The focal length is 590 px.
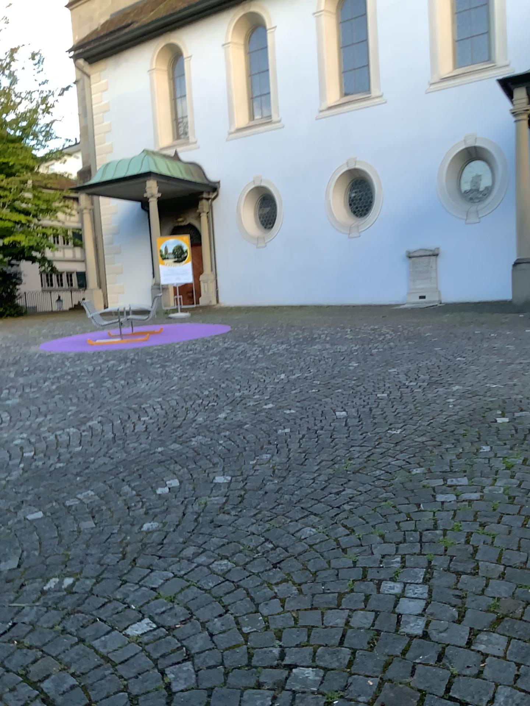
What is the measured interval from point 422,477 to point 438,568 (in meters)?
0.97

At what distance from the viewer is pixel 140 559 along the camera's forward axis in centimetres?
259

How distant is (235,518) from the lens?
9.62 ft

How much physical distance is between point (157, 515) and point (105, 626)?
945mm

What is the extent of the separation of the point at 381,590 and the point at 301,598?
29cm

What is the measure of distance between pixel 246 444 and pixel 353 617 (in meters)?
2.24

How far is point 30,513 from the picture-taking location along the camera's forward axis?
3.23 meters

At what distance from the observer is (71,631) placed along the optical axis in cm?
211

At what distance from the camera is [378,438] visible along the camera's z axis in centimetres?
395

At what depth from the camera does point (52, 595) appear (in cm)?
236

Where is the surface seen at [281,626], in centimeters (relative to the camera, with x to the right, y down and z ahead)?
(6, 96, 200)

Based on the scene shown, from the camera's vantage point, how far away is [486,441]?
3.60 meters

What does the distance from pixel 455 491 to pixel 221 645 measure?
1.50 m

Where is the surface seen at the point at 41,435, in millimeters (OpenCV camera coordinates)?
(-1821, 742, 4805)

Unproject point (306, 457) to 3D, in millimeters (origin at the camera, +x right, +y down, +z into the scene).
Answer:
(271, 718, 3738)

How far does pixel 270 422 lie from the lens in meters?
4.69

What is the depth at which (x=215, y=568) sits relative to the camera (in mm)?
2443
